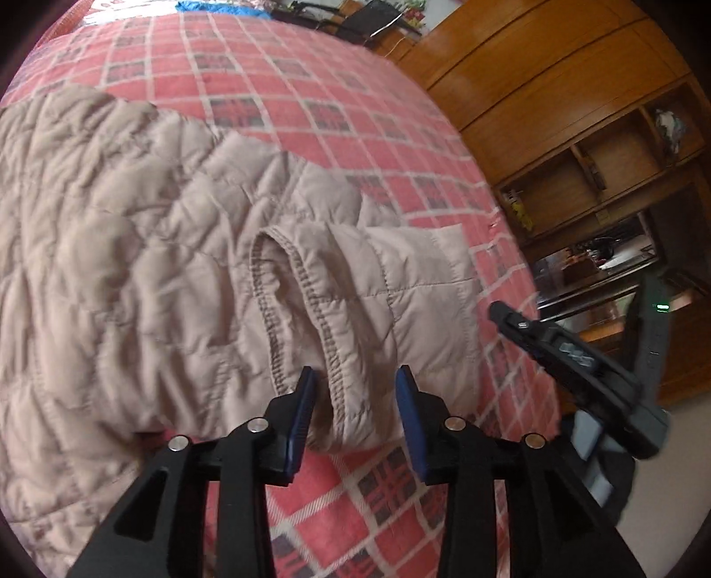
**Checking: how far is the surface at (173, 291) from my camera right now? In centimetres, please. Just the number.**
10.3

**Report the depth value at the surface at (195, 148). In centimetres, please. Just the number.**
12.3

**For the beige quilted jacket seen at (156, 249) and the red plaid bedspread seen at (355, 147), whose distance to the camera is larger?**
red plaid bedspread

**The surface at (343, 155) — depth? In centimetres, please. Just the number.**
19.5

